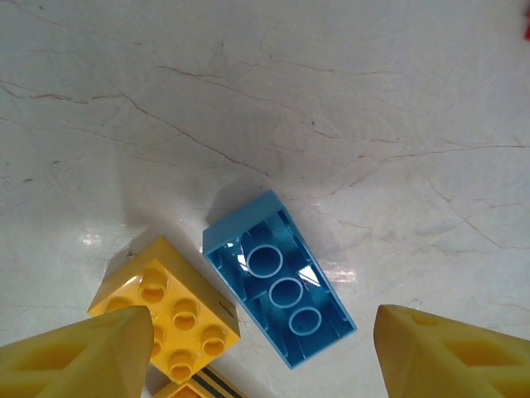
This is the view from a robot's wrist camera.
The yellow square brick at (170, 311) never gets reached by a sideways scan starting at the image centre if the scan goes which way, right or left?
right
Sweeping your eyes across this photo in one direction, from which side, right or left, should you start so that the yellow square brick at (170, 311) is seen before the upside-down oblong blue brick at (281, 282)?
left
